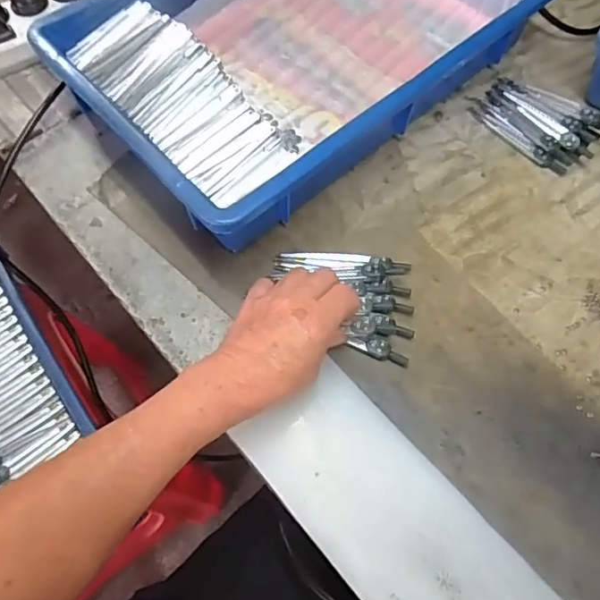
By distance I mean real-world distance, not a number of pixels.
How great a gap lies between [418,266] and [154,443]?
0.257 m

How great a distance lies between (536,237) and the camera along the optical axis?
45.8 centimetres

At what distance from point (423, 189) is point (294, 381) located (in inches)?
9.25

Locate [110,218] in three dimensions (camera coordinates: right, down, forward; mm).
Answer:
(-169, -73, 467)

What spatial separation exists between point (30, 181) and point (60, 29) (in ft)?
0.462

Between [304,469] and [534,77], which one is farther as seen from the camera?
[534,77]

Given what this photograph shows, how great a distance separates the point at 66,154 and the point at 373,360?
344 millimetres

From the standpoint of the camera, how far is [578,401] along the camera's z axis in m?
0.397

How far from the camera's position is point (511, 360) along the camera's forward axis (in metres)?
0.412

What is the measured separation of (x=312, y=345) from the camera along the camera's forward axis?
0.348 m

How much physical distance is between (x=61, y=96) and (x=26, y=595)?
43.0 cm

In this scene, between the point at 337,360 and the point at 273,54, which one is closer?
the point at 337,360

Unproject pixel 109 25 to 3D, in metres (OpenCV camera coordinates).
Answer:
(-0.176, -0.254, 0.476)

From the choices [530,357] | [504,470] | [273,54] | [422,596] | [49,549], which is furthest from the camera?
[273,54]

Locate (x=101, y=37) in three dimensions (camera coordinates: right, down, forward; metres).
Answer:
(-0.183, -0.242, 0.475)

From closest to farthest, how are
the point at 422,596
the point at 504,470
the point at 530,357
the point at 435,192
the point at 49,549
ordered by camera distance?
the point at 49,549, the point at 422,596, the point at 504,470, the point at 530,357, the point at 435,192

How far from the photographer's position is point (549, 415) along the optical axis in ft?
1.288

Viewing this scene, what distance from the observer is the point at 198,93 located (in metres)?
0.446

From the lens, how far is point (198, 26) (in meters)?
0.550

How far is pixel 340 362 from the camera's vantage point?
40.3 cm

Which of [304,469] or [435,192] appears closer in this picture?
[304,469]

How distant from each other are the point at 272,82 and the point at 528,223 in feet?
0.927

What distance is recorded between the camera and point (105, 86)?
1.476 feet
